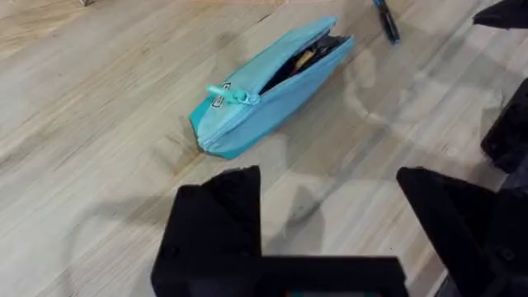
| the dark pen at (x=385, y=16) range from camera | 490 mm. |
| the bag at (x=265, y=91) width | 77 mm. |
